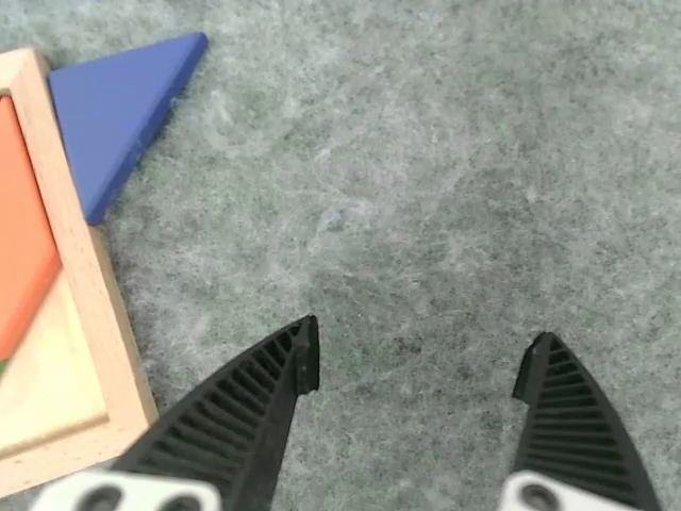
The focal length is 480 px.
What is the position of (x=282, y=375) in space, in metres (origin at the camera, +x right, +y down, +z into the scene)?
(-0.012, 0.028, 0.109)

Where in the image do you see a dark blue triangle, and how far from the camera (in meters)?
(112, 101), 0.149 meters

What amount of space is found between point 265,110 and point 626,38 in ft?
0.423

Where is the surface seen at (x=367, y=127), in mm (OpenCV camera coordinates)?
(11, -41, 161)

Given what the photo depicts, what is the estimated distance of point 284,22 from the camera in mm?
164

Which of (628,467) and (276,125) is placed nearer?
(628,467)

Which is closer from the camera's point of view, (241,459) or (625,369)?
(241,459)

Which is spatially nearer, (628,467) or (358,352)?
(628,467)

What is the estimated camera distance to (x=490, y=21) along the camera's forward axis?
168mm

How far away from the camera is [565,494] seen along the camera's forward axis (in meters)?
0.072

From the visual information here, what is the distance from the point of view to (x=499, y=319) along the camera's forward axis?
0.520ft

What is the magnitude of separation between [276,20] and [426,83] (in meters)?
0.055

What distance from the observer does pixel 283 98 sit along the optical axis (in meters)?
0.161

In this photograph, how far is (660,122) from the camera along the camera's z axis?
168 mm

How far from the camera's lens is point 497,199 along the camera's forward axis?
0.531 feet

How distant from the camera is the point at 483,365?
0.157 meters

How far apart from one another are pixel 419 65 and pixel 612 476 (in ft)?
0.434

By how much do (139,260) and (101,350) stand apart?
0.029 m
